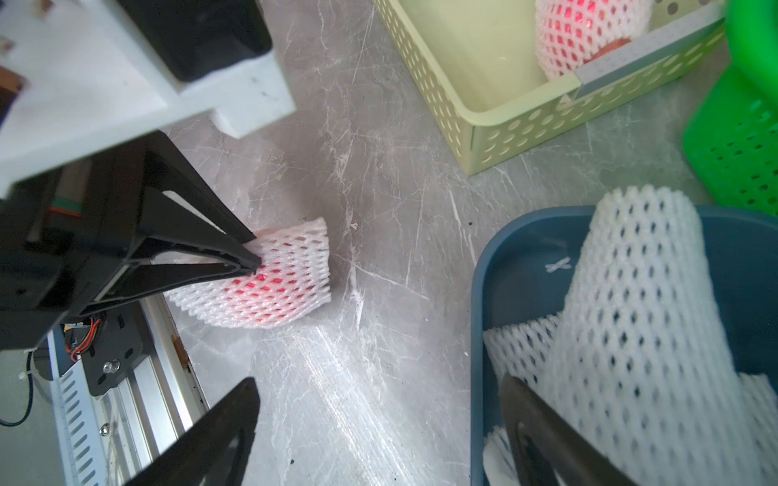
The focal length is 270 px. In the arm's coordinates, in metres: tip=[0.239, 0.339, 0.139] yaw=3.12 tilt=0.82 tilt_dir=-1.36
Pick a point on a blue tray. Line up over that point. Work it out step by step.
Blue tray: at (517, 294)
Spot straight below the gripper: (421, 362)
Offset right in the picture ≈ 0.074 m
Offset up in the picture ≈ 0.047 m
Picture right, in the arm's axes = (cos(yaw), sin(yaw)) = (cos(3.12), sin(3.12)) = (-1.000, 0.022)
Picture up, in the arm's axes = (-sin(yaw), cos(yaw)) = (-0.022, -1.000)
Move = offset right × picture right + offset up × picture up = 0.074 × (-1.000, 0.022) + 0.047 × (-0.022, -1.000) = (-0.075, -0.045) m
New position = tip + move = (0.239, 0.339) + (-0.075, -0.045) = (0.164, 0.294) m
Distance to move = √((-0.075)² + (-0.045)²) = 0.087 m
Already lined up (within 0.02 m)? 0.087 ≥ 0.02, so no
